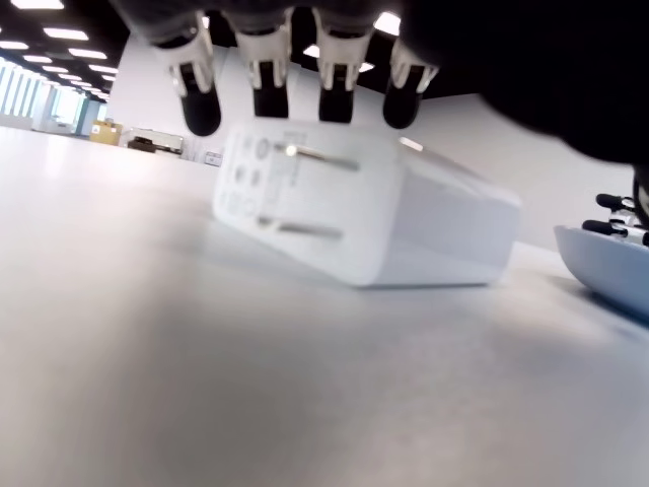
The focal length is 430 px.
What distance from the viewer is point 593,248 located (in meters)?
0.13

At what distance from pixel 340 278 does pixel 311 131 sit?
0.118ft

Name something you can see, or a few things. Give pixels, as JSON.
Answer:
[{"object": "white charger", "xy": [376, 222]}]

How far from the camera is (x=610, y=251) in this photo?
0.398 ft

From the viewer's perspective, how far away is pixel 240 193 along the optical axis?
11.5 cm

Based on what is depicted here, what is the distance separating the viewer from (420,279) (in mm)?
104

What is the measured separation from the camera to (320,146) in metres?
0.10

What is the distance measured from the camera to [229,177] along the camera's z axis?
0.386 feet

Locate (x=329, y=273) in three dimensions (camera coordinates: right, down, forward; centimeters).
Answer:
(0.1, 0.6, 9.6)

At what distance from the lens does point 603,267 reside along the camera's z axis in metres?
0.13

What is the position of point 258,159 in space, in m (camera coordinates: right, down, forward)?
(-0.017, -0.023, 0.110)

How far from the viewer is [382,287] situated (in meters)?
0.10
